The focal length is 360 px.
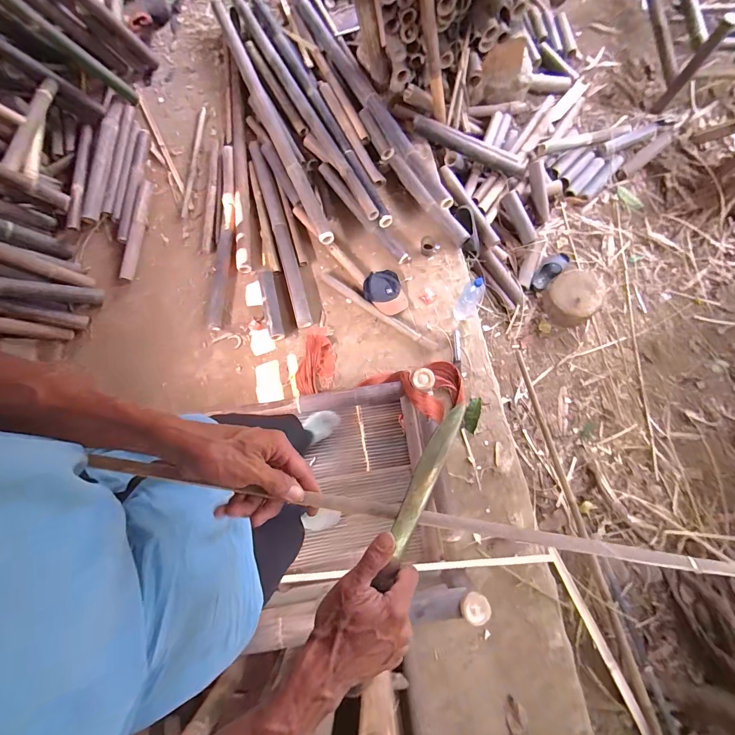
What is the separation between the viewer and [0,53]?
1597 millimetres

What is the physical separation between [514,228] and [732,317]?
1.169 meters

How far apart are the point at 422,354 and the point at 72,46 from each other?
2.320m

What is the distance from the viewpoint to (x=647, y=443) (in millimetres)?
1705

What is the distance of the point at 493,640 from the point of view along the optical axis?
1.364 meters

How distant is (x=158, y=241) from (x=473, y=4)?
1.787 meters

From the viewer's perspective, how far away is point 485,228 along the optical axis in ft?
5.799

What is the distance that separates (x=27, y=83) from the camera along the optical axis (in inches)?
66.20

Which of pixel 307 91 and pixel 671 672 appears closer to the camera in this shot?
pixel 671 672

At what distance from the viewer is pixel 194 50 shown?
2.004 meters

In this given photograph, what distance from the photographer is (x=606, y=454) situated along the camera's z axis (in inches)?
67.26

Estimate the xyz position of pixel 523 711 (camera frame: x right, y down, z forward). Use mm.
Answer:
(573, 1263, 1307)

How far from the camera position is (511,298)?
186.3cm

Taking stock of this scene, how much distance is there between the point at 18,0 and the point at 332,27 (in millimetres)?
1503

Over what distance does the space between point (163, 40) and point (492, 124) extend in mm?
1923

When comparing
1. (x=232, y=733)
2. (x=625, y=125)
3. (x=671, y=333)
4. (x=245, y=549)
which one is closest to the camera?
(x=232, y=733)

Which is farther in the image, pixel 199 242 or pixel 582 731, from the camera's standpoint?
pixel 199 242

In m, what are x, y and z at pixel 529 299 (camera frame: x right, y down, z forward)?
(0.860, -0.363, 1.887)

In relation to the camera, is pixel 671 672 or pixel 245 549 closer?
pixel 245 549

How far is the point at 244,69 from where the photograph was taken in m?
1.950

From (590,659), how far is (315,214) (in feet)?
7.501

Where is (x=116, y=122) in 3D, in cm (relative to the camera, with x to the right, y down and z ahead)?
(-126.3, -123.2, 179.1)

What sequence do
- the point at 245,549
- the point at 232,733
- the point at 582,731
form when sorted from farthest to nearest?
the point at 582,731 > the point at 245,549 > the point at 232,733
